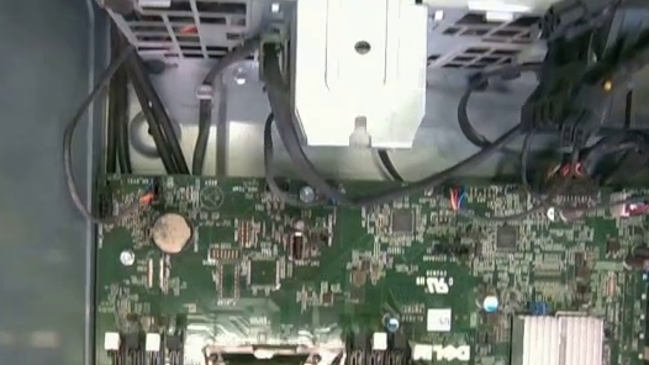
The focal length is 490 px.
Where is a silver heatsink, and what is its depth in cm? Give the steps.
Pixel: (558, 350)
Endpoints: (512, 357), (601, 357)
Span in the image = 601 - 512 = 89 px
Actual span ≈ 4.7 cm
Depth = focal length · actual span / span in the image = 490 · 4.7 / 89 = 25.9 cm
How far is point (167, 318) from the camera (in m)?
0.263
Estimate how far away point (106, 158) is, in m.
0.271
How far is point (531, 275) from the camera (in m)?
0.269
